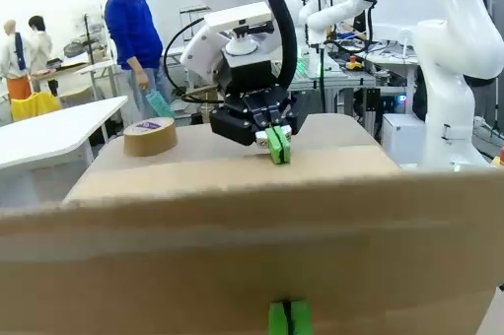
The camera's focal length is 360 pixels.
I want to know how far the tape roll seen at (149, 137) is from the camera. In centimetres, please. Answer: roughly 69.3 centimetres
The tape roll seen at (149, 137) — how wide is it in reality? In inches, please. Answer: roughly 4.4 inches
